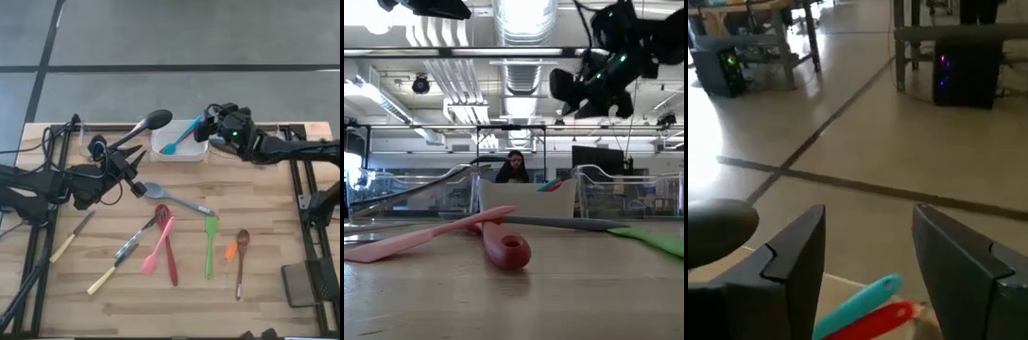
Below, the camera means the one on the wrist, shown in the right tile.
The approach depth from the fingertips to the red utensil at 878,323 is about 72 millimetres.
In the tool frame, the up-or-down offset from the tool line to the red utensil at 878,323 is 127 millimetres down.
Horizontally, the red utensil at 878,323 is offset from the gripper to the right.
